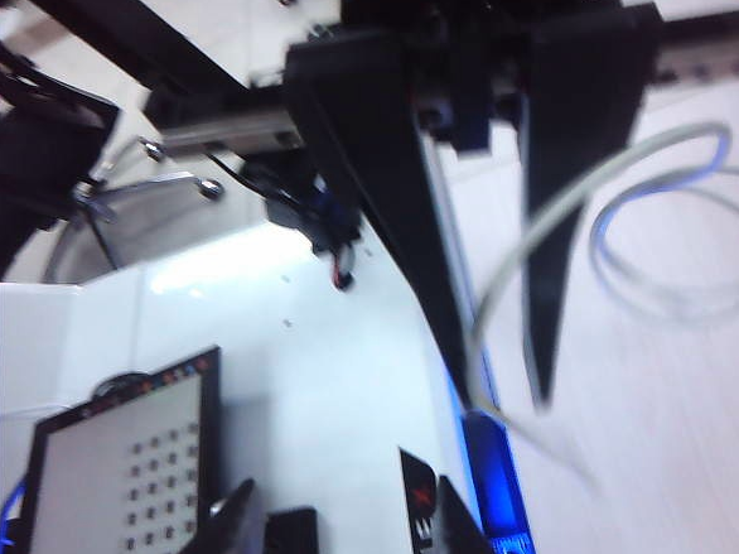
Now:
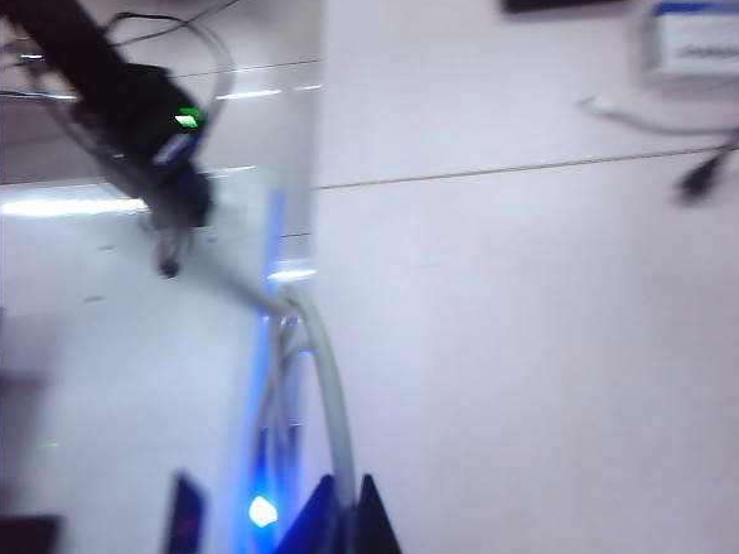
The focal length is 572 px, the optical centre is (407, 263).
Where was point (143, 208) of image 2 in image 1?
[305, 238]
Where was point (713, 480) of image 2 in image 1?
out of view
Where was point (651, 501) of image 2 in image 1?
out of view
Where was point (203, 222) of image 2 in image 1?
[359, 235]
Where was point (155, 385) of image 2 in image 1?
[357, 383]
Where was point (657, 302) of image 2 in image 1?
out of view
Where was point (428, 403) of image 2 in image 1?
[610, 349]
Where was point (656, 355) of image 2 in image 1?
out of view
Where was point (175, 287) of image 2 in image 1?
[351, 297]
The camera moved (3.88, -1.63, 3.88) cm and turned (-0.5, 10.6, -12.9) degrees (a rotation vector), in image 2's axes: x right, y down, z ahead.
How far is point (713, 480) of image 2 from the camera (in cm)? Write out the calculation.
Match in image 1: out of view, so can't triangulate
Estimated depth ≈ 37.9 cm
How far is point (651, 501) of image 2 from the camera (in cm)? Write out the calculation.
Match in image 1: out of view, so can't triangulate
Estimated depth ≈ 37.7 cm
